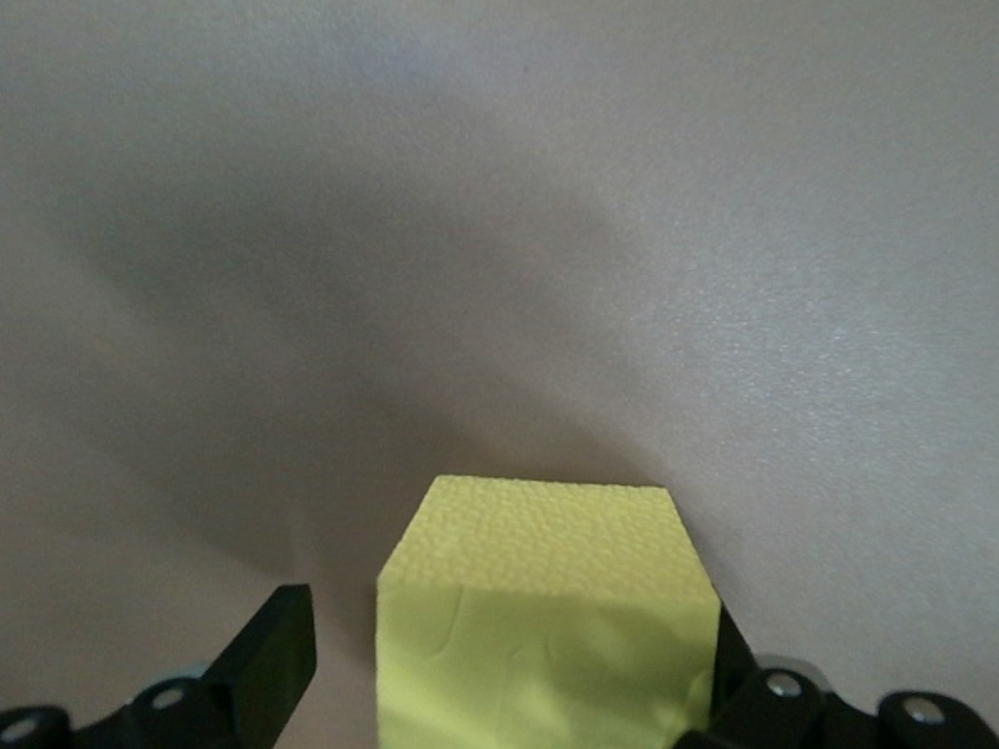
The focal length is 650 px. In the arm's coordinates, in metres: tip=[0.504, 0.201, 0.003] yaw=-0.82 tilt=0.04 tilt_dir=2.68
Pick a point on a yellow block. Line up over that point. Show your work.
Yellow block: at (545, 615)
Where the gripper would land: (497, 593)
Offset right in the image ≈ 0.013 m
Offset up in the image ≈ 0.023 m (measured in the arm's xy plane; from this camera angle, the point appears below the landing spot)
Image right, in the arm's axes = (cos(yaw), sin(yaw)) = (cos(-0.82), sin(-0.82)) = (0.682, -0.731)
Image up, in the arm's axes = (-sin(yaw), cos(yaw)) = (0.731, 0.682)
Move = offset right · image right + offset up · image up = 0.013 · (0.682, -0.731) + 0.023 · (0.731, 0.682) = (0.026, 0.006) m
Target = tip + move = (0.504, 0.201) + (0.026, 0.006) = (0.530, 0.207) m
Length of the move = √(0.026² + 0.006²) = 0.027 m
Lined up already (within 0.02 m)? 0.027 ≥ 0.02, so no
